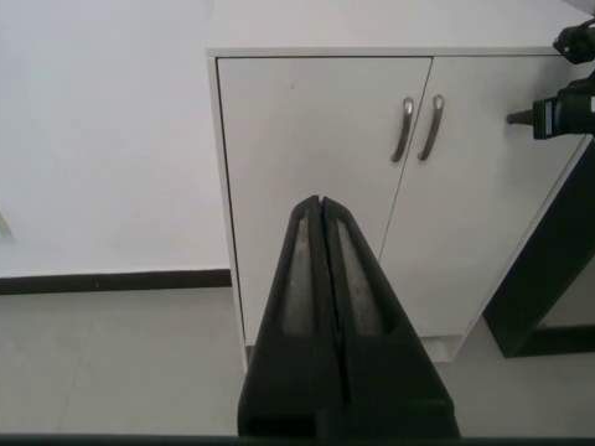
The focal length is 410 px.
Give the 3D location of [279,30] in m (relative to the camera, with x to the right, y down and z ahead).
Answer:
(-0.021, -0.217, 0.456)

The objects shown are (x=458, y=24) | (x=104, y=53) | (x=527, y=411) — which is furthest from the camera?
(x=527, y=411)

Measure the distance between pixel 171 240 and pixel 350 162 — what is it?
627 millimetres

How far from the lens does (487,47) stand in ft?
1.546

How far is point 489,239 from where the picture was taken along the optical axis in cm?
71.3

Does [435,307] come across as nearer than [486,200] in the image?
No

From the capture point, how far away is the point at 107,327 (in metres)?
1.053

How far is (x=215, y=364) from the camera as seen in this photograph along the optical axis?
3.310 feet

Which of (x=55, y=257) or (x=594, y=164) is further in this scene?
(x=55, y=257)

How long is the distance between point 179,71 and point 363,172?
0.398 meters

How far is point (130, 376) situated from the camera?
0.974m

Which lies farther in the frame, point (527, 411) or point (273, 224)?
point (527, 411)

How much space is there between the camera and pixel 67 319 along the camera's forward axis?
1061 millimetres

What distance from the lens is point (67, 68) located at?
0.705m

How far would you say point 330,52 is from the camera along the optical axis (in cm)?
44.3

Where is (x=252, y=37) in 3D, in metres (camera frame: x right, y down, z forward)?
(-0.050, -0.201, 0.438)

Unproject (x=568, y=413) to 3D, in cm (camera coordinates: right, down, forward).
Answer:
(67.3, 47.4, 100.7)

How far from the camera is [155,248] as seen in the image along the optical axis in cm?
104.0

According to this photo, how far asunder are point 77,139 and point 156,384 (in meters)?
0.594

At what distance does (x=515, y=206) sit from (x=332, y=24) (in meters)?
0.417

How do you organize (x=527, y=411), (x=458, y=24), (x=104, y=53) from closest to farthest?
(x=458, y=24) → (x=104, y=53) → (x=527, y=411)

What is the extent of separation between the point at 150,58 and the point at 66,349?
763 millimetres

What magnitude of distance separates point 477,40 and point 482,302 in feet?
1.845
